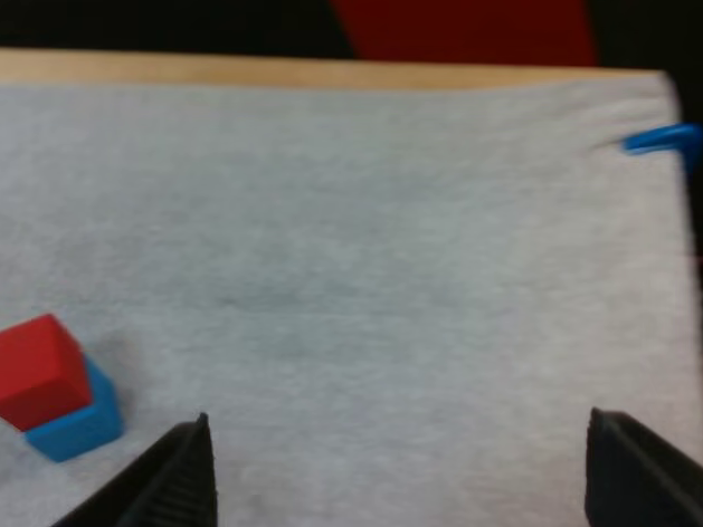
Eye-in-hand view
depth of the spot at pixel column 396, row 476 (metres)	0.380
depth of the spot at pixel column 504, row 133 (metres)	0.511
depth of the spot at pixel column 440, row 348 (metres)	0.420
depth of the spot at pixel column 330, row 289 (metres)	0.448
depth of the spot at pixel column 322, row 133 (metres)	0.523
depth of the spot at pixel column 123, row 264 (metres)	0.469
